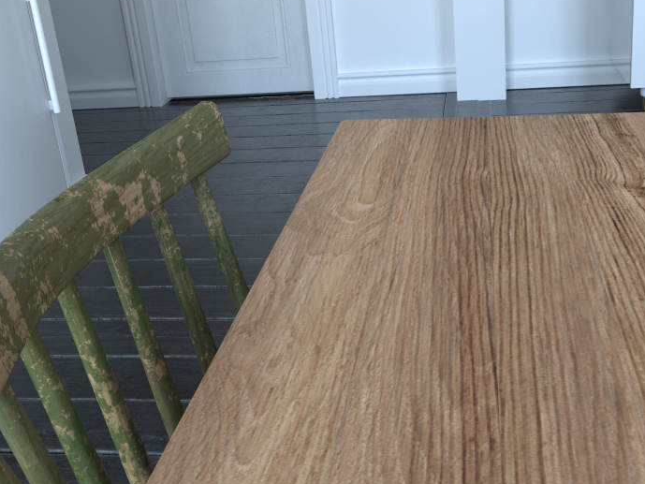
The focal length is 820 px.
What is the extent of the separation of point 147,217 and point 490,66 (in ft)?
5.76

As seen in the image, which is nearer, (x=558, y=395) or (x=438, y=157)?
(x=558, y=395)

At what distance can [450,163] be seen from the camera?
0.86 m

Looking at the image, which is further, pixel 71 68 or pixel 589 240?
pixel 71 68

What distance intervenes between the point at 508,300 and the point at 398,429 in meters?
0.16

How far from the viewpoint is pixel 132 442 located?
2.05 ft

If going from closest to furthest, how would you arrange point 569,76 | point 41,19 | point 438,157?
point 438,157 → point 41,19 → point 569,76

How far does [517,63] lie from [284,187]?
154 cm

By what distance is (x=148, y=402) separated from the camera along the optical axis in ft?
5.89

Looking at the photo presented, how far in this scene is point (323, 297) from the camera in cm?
61

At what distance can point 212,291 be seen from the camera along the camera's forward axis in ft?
7.36

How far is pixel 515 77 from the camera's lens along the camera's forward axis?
3842 mm

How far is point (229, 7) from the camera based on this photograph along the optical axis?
13.2 ft

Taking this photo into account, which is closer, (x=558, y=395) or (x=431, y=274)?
(x=558, y=395)

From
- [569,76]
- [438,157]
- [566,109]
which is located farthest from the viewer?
[569,76]

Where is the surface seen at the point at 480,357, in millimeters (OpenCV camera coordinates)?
(100, 73, 524)

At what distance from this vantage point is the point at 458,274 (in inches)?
24.8

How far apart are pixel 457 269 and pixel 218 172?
259 centimetres

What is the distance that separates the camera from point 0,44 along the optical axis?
7.31 ft

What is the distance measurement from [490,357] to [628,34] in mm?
3099

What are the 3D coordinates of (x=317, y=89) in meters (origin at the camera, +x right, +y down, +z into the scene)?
(-0.02, -0.75, 4.03)

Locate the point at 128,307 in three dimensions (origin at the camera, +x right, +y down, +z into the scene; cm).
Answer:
(-15, 5, 65)

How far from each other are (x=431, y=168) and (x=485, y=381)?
15.2 inches
